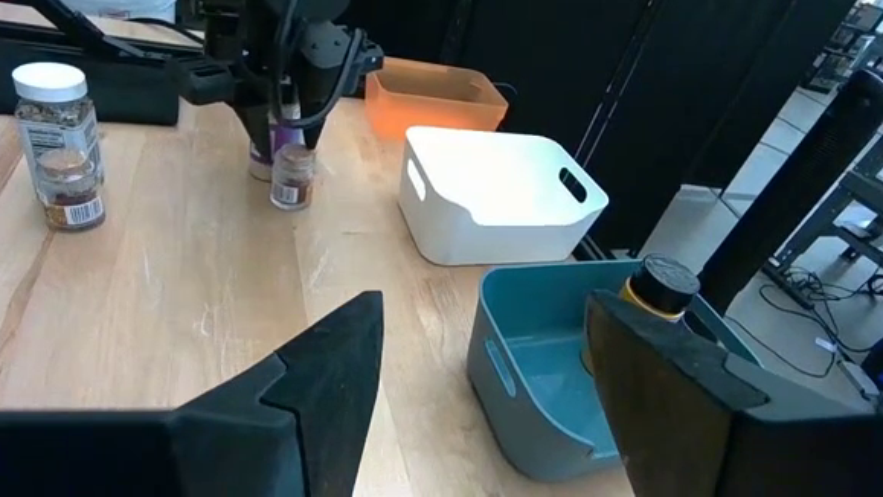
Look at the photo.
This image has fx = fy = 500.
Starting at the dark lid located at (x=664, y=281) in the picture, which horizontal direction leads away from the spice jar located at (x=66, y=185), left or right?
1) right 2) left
1

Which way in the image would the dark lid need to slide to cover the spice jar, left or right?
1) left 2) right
1

